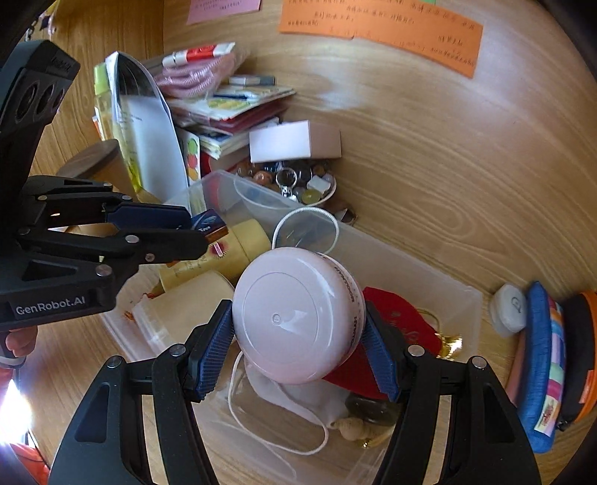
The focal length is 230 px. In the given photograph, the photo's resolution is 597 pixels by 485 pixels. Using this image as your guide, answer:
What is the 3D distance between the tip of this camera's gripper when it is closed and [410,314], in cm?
7.5

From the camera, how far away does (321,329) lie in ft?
0.270

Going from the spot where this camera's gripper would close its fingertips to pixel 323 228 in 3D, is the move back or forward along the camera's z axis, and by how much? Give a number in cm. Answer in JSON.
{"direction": "forward", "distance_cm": 4.5}

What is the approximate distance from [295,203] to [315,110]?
0.133 meters

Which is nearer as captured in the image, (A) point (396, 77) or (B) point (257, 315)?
(B) point (257, 315)

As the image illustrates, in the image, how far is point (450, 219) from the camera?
8.47 inches

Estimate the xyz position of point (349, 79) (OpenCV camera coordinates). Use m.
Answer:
(0.055, -0.173, 0.185)

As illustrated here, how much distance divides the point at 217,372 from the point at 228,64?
26.2 centimetres

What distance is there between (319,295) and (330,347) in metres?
0.020

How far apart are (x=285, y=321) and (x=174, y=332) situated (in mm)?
71

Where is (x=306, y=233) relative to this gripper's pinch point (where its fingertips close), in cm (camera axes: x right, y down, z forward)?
(0.8, -4.8, 5.8)

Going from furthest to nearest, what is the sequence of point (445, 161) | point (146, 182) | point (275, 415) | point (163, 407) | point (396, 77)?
point (146, 182) → point (445, 161) → point (396, 77) → point (275, 415) → point (163, 407)

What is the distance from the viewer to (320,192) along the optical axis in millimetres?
223

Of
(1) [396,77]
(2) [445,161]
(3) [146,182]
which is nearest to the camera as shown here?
(1) [396,77]

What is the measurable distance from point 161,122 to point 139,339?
0.696 feet

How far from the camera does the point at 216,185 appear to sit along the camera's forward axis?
0.213m

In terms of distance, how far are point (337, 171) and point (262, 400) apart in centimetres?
24.9

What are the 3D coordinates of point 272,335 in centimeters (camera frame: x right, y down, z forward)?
(-1.0, 3.7, 9.2)

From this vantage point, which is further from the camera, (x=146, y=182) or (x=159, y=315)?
(x=146, y=182)

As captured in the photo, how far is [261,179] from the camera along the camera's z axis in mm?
218

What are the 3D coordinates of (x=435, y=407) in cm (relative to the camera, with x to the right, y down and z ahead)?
(4.0, 4.6, 4.5)

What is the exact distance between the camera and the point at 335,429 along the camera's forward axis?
0.430 ft

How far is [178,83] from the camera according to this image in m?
0.175

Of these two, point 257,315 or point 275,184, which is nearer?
point 257,315

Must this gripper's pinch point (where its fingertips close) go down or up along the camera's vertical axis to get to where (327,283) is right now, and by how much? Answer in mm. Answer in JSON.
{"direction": "up", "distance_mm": 23}

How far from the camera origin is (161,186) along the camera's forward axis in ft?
0.874

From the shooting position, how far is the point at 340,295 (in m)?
0.083
